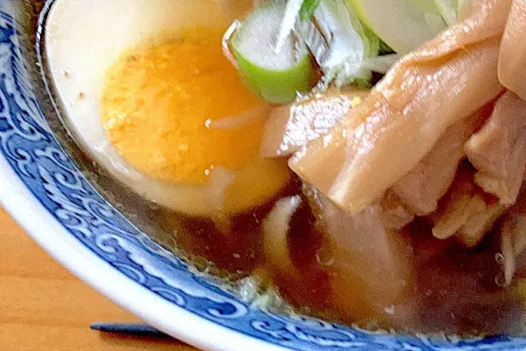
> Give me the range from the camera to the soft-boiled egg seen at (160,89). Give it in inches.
10.0 inches.
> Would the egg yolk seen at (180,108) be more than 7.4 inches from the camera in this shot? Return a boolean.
True
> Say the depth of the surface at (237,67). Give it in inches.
10.3 inches.
